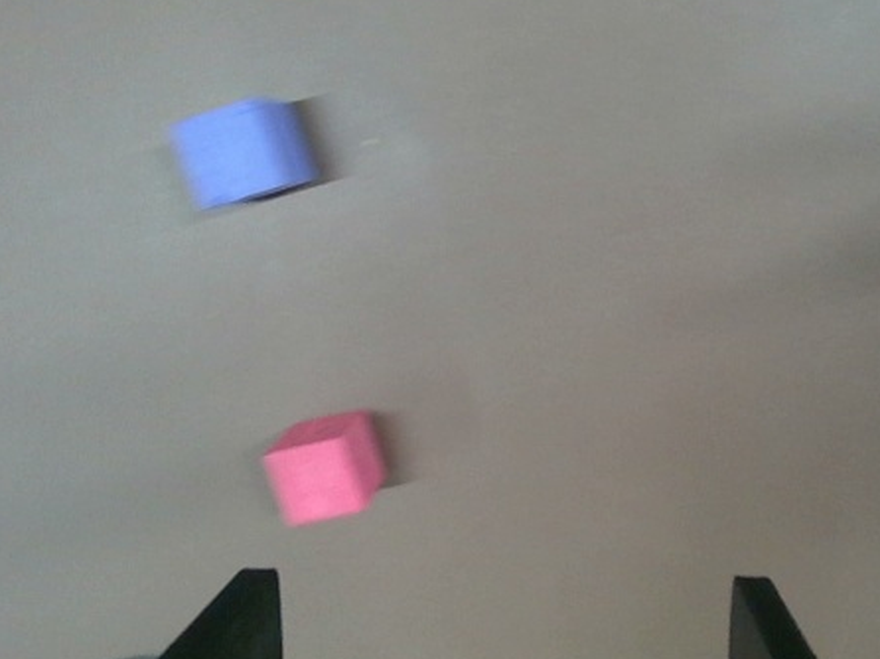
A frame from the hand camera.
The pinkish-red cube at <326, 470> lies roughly 16.7 inches from the fingertips.
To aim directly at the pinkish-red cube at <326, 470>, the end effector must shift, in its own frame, down.
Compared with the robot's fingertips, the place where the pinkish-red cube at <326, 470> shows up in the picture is higher.
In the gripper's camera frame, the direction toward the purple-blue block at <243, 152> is up.
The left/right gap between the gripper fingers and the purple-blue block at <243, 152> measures 7.7 inches to the left.
